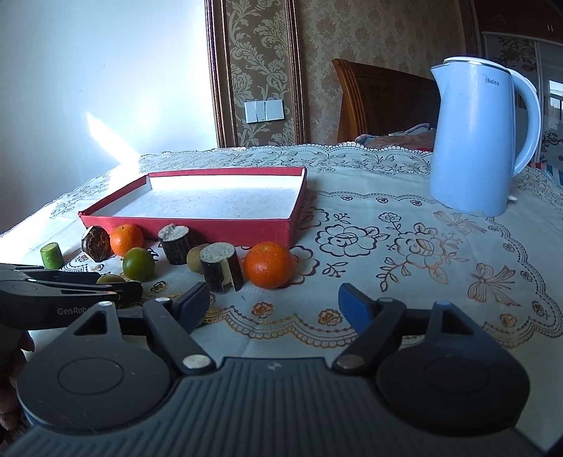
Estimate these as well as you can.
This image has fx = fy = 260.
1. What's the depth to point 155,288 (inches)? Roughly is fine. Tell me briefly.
Approximately 9 inches.
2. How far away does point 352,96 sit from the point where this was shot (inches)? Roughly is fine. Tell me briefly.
It's roughly 45 inches from the lens.
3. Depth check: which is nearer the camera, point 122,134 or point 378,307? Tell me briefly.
I'd say point 378,307.
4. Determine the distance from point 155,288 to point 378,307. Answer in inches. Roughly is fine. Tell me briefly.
It comes to 8 inches.
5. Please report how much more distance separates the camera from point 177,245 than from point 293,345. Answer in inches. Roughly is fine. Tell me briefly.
3 inches more distance.
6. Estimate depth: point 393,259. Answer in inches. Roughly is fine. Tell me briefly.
9 inches from the camera.
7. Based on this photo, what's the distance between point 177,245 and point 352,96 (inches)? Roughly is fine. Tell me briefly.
Roughly 47 inches.
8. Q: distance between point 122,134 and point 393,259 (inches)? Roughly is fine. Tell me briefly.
Estimated: 41 inches.
